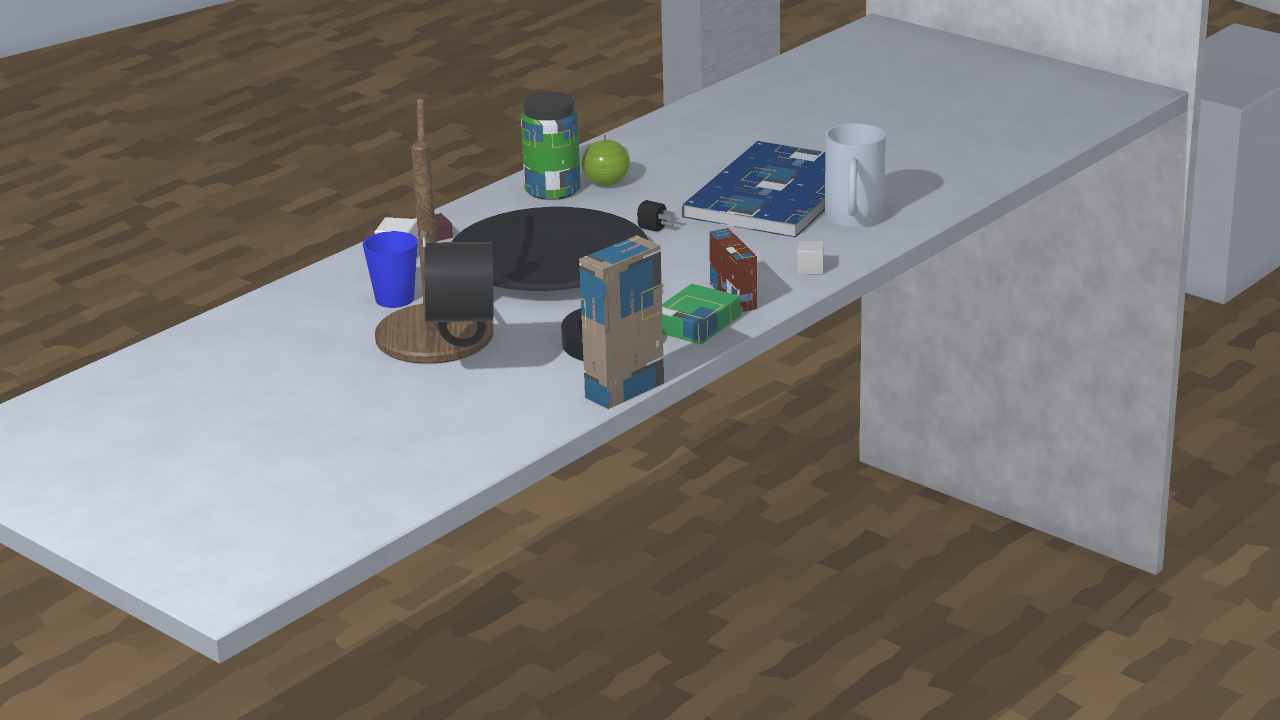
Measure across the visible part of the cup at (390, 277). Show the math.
Real span ≈ 9.5 cm
Endpoints: (390, 231), (390, 307)
Span in pixels = 307 - 231 = 76 px
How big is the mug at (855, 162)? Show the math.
Real span ≈ 13.6 cm
Endpoints: (855, 123), (855, 226)
Span in pixels = 226 - 123 = 103 px
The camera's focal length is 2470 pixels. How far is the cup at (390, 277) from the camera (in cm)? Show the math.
Distance = focal length · real span / span in pixels = 2470 · 9.5 / 76 = 308.8 cm
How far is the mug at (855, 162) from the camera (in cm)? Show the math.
Distance = focal length · real span / span in pixels = 2470 · 13.6 / 103 = 326.1 cm
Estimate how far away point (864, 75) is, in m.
3.639
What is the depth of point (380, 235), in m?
2.996
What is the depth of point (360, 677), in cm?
371.9
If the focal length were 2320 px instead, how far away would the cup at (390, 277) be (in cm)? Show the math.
Distance = focal length · real span / span in pixels = 2320 · 9.5 / 76 = 290.0 cm
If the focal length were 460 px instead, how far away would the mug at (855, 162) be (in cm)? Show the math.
Distance = focal length · real span / span in pixels = 460 · 13.6 / 103 = 60.7 cm
